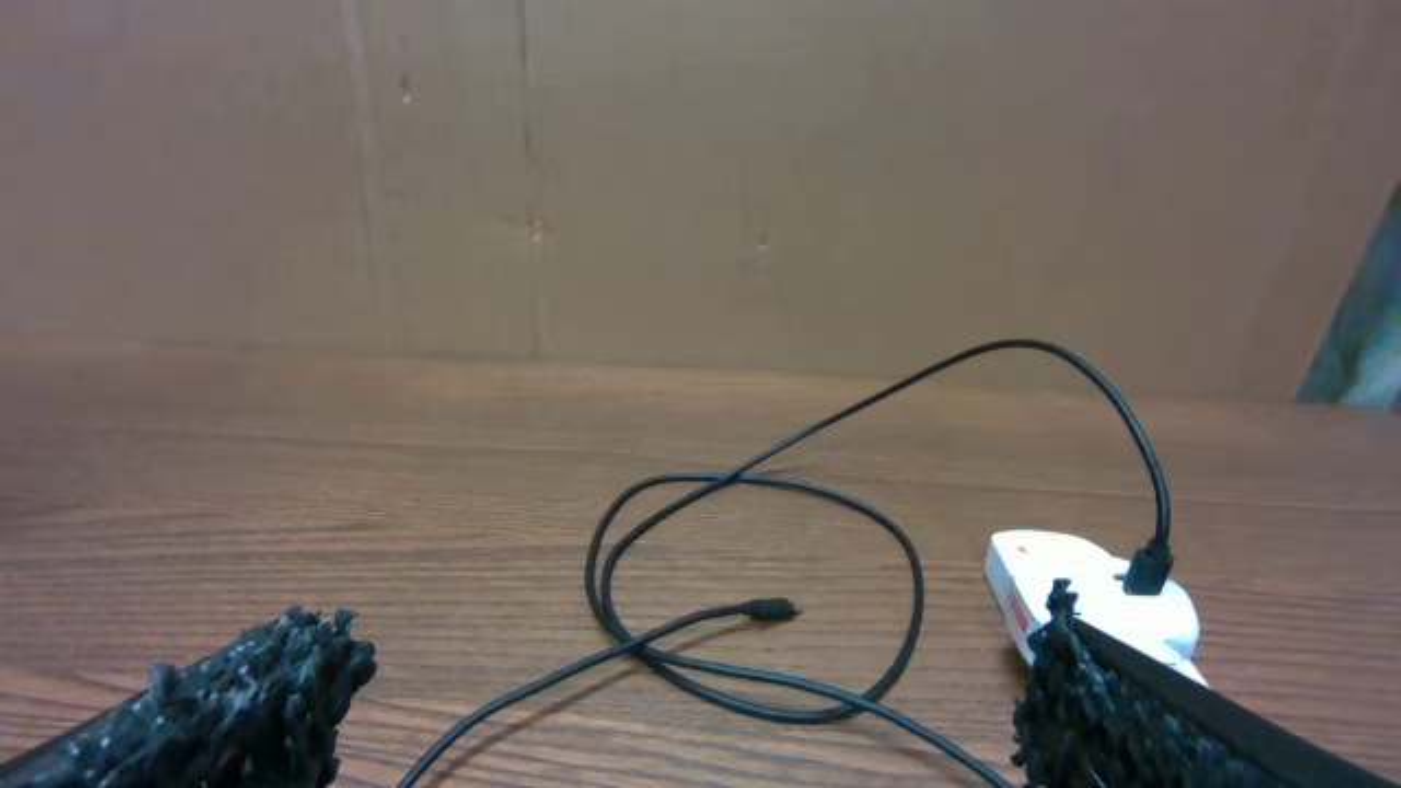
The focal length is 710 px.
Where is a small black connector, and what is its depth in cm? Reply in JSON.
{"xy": [1150, 565], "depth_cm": 29.0}
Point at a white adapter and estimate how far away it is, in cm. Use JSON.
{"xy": [1034, 557], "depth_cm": 36.0}
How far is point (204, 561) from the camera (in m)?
0.387
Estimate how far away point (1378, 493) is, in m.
0.481
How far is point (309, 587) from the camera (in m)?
0.371
